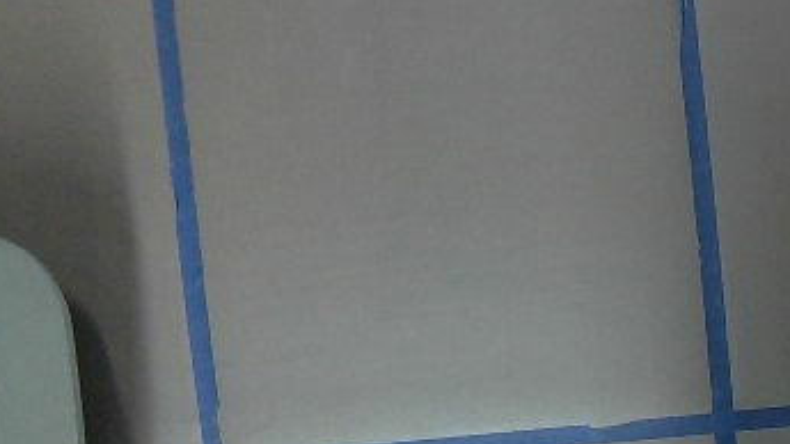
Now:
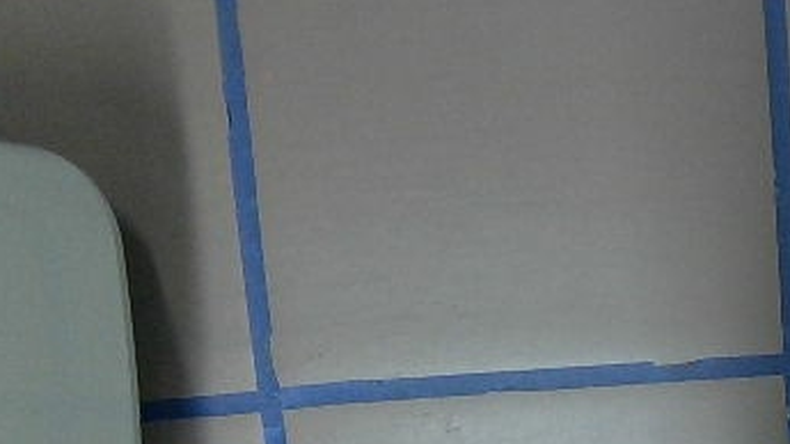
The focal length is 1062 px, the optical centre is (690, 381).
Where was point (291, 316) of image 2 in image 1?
[238, 391]
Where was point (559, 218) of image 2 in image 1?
[497, 291]
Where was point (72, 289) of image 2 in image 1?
[22, 370]
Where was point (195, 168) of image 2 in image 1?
[144, 251]
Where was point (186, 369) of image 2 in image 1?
out of view
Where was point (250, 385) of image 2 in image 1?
out of view
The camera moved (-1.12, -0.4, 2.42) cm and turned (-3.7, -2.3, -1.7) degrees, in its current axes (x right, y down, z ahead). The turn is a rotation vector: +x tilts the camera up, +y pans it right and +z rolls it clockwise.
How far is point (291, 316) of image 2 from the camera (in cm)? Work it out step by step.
Match in image 1: (238, 391)
Lens distortion: small
Corrected for the turn = (238, 391) rotated by (3.7, 2.3, 1.7) degrees = (288, 310)
Parallax in y = 310 - 316 = -6 px, too small to triangulate
Depth ≈ 48.4 cm
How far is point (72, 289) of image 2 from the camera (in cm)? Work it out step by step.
Match in image 1: (22, 370)
Lens distortion: small
Corrected for the turn = (22, 370) rotated by (3.7, 2.3, 1.7) degrees = (80, 284)
Parallax in x = 80 - 72 = 8 px, too small to triangulate
Depth ≈ 43.4 cm
